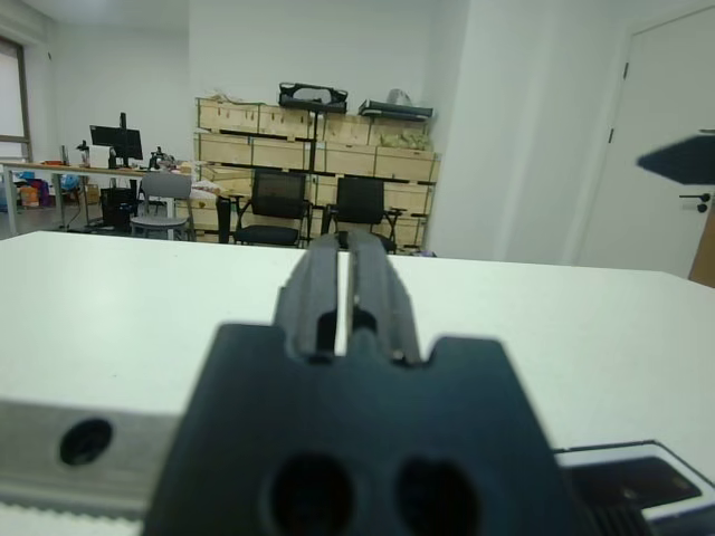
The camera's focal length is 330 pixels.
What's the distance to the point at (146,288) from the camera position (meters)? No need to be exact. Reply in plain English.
Measured from the camera, the point at (146,288) is 0.42 m away.
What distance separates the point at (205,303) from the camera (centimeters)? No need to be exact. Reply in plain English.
From the lens, the point at (205,303) is about 39 cm away.
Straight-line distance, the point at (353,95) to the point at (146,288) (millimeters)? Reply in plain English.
The vector from the point at (353,95) to the point at (146,288) has a length of 3016 mm.
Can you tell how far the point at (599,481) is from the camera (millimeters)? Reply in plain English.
From where the picture was taken, the point at (599,481) is about 189 mm away.
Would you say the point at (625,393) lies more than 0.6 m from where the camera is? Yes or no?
No.
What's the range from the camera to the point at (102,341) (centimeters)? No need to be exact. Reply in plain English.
From the viewpoint of this photo, the point at (102,341) is 29 cm away.
